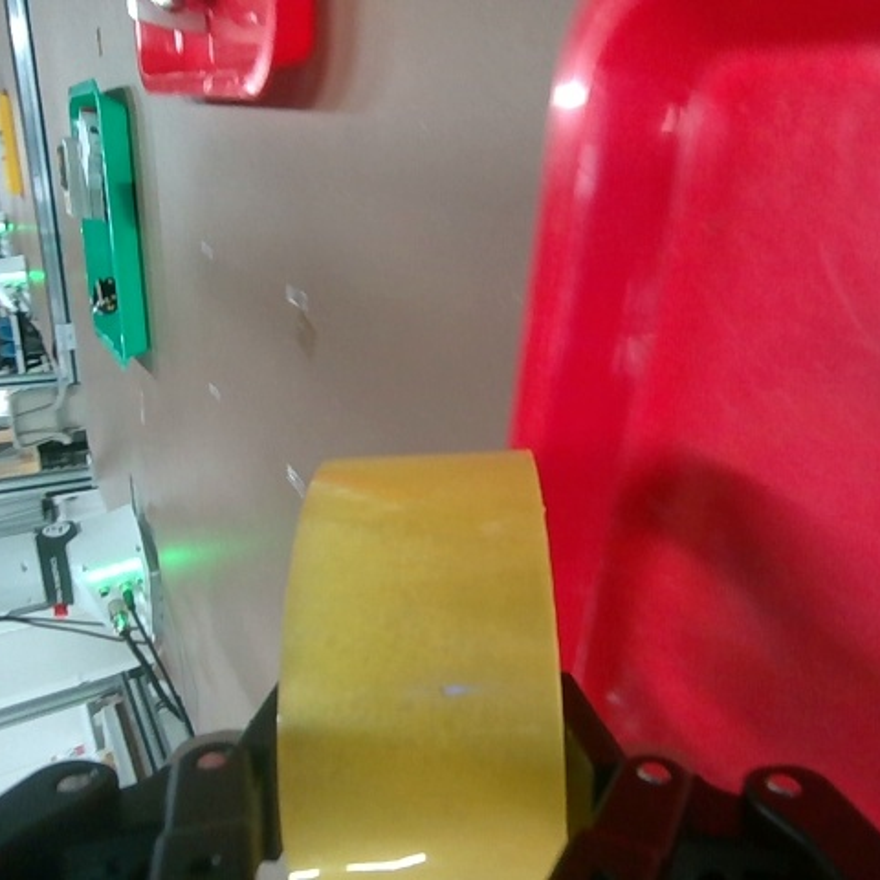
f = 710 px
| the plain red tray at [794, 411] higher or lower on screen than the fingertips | higher |
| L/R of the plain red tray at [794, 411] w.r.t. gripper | right |
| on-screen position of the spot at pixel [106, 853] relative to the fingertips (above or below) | below |
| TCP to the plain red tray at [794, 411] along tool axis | 2 centimeters |
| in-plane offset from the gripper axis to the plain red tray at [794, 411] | right 9 centimeters; up 7 centimeters |
